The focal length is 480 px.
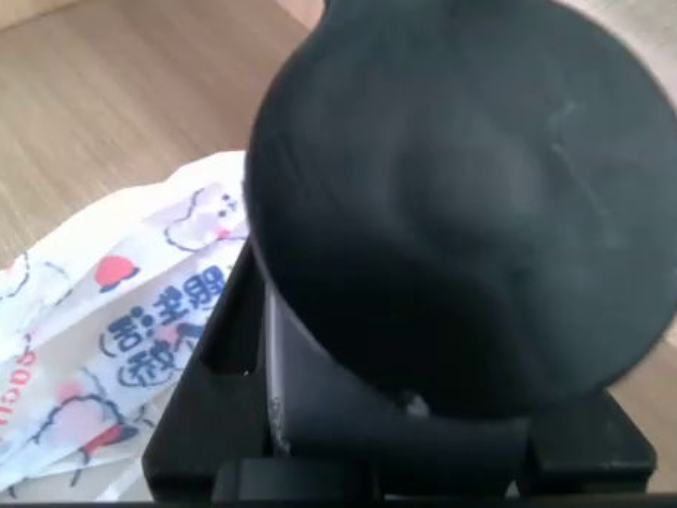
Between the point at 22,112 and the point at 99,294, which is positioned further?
the point at 22,112

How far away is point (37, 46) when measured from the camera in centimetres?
46.5

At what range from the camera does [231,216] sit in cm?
36.7

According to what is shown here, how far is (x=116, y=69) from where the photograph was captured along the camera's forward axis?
0.464 meters

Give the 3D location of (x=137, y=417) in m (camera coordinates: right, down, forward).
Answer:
(-0.137, 0.112, 0.323)

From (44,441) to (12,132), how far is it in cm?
27.3

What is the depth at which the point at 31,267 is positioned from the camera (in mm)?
307

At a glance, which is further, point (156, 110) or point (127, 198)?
point (156, 110)

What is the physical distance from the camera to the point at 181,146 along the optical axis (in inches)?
16.96

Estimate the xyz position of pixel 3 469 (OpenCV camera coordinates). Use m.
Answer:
(-0.211, 0.136, 0.293)

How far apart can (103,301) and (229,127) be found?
0.662 feet

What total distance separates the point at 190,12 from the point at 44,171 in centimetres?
24.2

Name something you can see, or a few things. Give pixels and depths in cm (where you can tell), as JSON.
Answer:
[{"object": "container", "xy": [467, 194]}, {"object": "printed bag", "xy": [69, 370], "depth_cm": 32.6}]

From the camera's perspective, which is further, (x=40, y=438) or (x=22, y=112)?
(x=22, y=112)

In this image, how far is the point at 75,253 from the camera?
32.7 centimetres

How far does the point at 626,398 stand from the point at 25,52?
626mm

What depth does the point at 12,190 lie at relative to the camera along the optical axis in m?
0.388

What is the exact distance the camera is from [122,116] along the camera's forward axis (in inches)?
17.25
